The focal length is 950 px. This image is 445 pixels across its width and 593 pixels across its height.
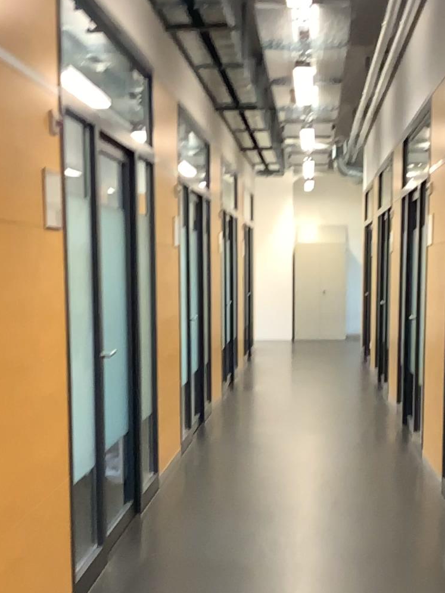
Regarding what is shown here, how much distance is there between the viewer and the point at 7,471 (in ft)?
10.3

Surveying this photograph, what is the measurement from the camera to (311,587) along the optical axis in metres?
4.15

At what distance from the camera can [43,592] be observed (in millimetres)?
3576

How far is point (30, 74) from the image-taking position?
347 centimetres

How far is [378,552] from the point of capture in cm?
466

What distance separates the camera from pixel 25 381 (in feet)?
11.1
